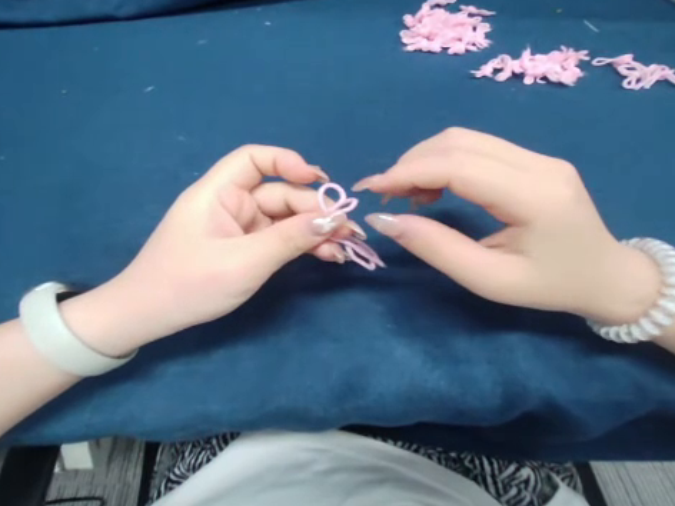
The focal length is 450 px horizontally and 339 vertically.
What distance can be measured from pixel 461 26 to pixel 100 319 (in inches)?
19.63

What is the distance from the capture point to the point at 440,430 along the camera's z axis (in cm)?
35.2

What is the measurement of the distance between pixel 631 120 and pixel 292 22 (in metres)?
0.390

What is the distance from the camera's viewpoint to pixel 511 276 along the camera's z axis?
0.583 ft

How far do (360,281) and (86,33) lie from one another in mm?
555

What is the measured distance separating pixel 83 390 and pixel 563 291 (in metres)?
0.233

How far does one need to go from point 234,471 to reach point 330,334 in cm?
20.7

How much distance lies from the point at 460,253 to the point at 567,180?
52 millimetres

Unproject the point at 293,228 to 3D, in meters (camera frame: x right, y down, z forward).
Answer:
(-0.019, -0.014, 0.193)

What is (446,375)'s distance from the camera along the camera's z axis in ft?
0.763

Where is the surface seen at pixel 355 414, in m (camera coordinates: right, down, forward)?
(0.008, 0.101, 0.230)

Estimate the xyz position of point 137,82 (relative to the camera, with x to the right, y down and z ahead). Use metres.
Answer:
(-0.200, -0.228, 0.418)

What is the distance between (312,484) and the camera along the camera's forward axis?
0.328m

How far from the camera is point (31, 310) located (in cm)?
19.0

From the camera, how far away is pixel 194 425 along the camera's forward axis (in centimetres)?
22.8

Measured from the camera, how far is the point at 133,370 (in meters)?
0.242

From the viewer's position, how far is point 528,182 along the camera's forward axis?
161 mm

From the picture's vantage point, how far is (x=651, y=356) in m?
0.242
